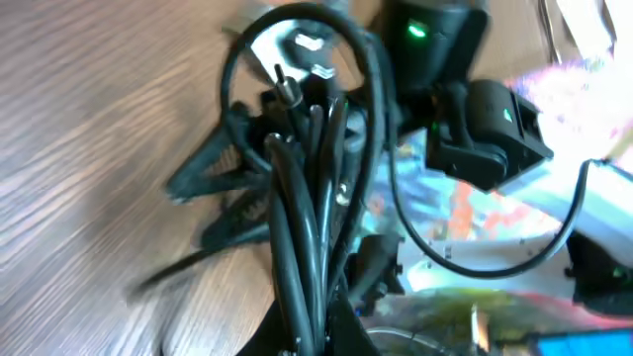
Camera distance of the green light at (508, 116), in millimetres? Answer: 239 millimetres
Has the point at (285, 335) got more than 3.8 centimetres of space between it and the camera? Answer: yes
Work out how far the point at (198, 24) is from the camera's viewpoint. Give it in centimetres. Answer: 48.2 centimetres
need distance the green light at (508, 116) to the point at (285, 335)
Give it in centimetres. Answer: 24.5 centimetres
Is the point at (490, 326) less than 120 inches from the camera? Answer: yes
